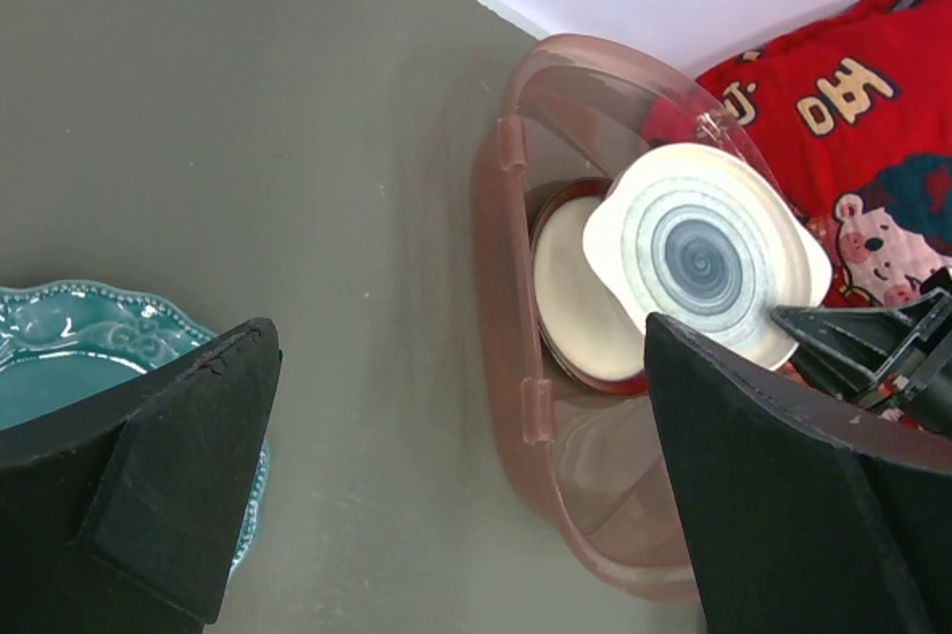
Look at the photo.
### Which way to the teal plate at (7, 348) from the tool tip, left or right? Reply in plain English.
With respect to the fingers, the teal plate at (7, 348) is located on the left.

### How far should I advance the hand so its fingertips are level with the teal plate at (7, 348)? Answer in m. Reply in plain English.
To be level with the teal plate at (7, 348), the gripper must still advance 0.082 m.

